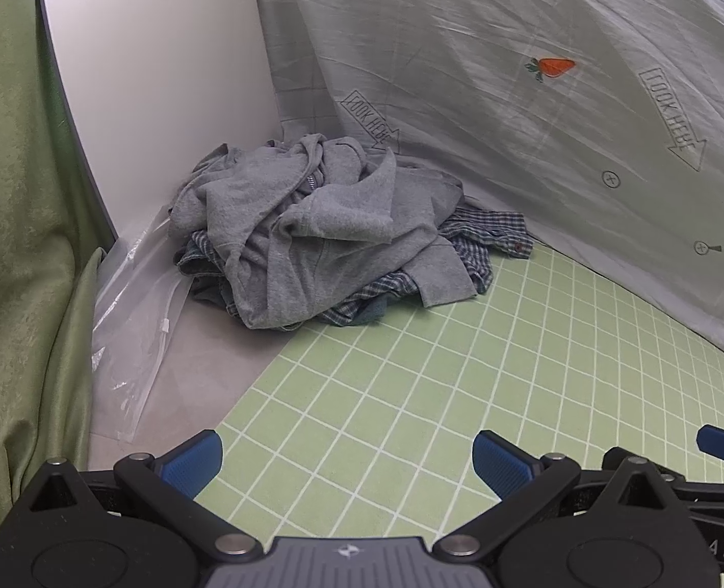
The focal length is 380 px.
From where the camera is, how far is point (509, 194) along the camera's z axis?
0.583 metres

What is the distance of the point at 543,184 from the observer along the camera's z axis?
53.3 centimetres

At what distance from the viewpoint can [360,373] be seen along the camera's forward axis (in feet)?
1.230

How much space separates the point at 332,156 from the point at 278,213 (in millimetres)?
121

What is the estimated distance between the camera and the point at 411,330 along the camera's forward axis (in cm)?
42.3

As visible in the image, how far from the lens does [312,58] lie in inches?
22.56

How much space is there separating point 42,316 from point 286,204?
331mm

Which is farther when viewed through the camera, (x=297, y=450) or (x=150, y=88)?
(x=150, y=88)

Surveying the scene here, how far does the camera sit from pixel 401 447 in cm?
31.4

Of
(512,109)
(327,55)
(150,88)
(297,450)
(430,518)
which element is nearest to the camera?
(430,518)

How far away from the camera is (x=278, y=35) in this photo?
0.560m

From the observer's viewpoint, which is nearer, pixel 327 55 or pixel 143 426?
pixel 143 426

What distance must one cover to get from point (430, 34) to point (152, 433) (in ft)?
2.065

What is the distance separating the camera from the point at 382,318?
1.427ft

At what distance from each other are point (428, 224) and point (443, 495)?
31.3 centimetres

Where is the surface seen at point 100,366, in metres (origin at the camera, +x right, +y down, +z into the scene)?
(-0.291, 0.073, 0.346)

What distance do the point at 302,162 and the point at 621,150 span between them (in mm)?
437

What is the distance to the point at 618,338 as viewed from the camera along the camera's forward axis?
0.433 m

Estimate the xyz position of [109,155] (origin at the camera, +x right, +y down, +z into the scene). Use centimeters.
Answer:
(-31.8, -19.1, 38.8)

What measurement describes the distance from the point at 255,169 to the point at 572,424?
0.453 m

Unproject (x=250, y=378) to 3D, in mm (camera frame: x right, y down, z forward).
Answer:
(-112, 84, 365)

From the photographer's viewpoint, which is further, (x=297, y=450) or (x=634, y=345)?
(x=634, y=345)

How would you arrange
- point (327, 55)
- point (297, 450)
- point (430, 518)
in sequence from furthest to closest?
point (327, 55)
point (297, 450)
point (430, 518)
